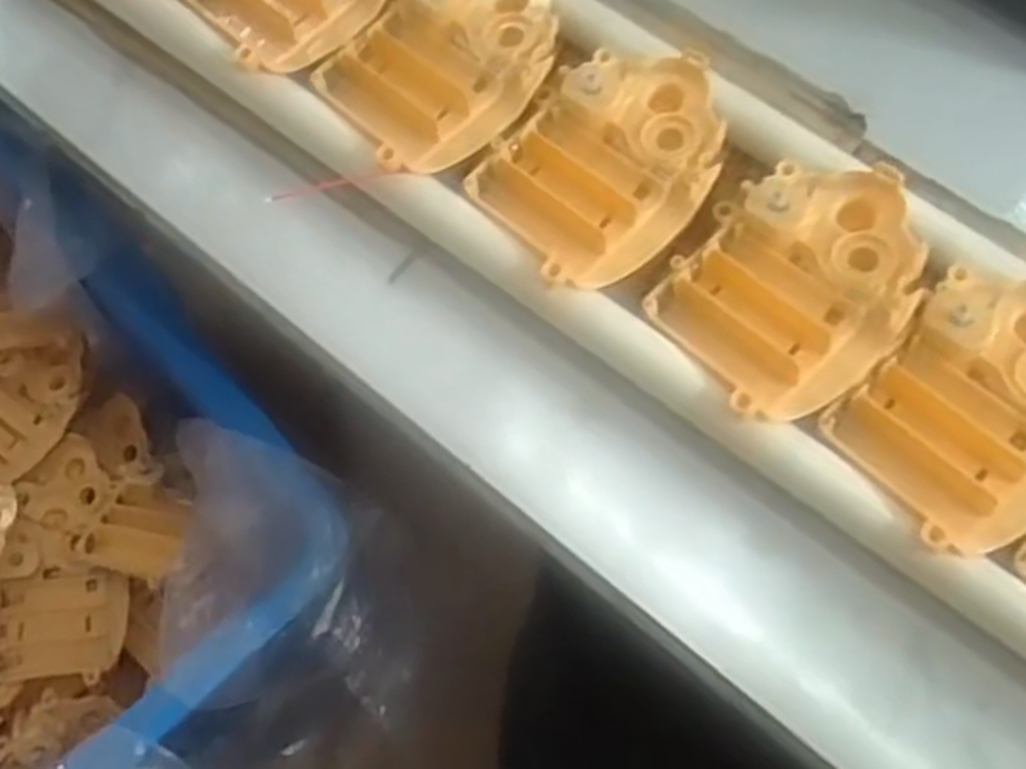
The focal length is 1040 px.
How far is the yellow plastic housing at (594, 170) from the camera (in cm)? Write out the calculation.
Edges: (704, 65), (525, 246)
Real span ≈ 9.5 cm
Apparent span = sqrt((704 - 525)^2 + (246 - 65)^2) = 255 px
Distance from the camera = focal length * real span / apparent span = 1040 * 9.5 / 255 = 38.7 cm
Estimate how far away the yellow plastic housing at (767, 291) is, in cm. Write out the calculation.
Edges: (708, 371), (903, 180)
Real span ≈ 9.6 cm
Apparent span = sqrt((903 - 708)^2 + (371 - 180)^2) = 273 px
Distance from the camera = focal length * real span / apparent span = 1040 * 9.6 / 273 = 36.6 cm
